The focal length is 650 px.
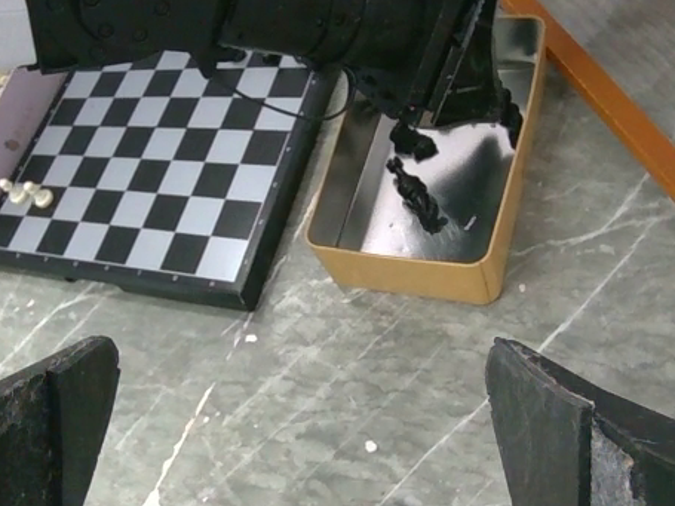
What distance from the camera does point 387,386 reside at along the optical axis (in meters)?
0.387

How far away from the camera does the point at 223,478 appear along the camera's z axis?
1.280 feet

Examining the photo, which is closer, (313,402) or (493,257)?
(493,257)

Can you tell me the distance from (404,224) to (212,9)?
8.38 inches

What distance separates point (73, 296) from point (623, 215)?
0.402 m

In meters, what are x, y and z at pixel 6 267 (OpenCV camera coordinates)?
(-0.274, 0.012, 0.524)

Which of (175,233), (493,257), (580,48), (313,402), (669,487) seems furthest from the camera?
(175,233)

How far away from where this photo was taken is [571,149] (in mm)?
428

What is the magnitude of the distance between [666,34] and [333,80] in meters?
0.240

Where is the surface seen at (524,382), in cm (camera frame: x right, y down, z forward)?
(3.5, 2.4, 12.1)

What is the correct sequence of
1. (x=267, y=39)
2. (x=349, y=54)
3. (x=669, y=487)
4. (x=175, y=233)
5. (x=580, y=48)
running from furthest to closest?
(x=175, y=233)
(x=580, y=48)
(x=349, y=54)
(x=267, y=39)
(x=669, y=487)

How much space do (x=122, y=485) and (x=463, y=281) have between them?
253mm

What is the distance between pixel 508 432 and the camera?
13.1cm

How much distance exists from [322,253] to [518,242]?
12.4cm

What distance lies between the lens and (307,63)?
0.333 metres

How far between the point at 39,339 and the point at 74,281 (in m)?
0.052

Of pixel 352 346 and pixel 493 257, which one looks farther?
pixel 352 346

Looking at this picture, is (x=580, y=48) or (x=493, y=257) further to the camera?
(x=580, y=48)

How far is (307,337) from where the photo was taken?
1.379 ft

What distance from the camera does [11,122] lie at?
1.929 feet

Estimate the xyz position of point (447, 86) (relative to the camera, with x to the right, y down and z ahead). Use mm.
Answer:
(59, -90, 353)

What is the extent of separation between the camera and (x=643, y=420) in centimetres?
9.3

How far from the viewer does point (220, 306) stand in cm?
44.9
